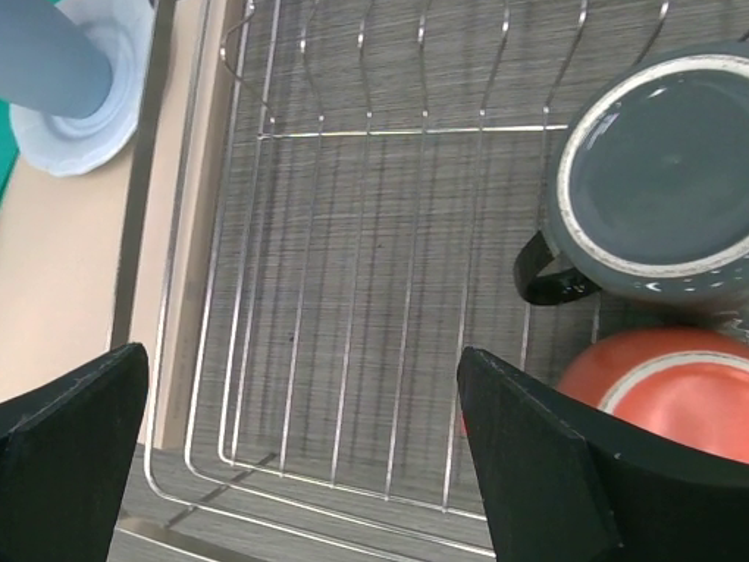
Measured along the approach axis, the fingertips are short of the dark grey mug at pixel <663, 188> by 2.3 inches.
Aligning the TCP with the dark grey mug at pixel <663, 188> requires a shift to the right.
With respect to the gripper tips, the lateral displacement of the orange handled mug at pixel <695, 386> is 4.3 inches right.
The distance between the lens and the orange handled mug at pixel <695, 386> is 6.1 inches.
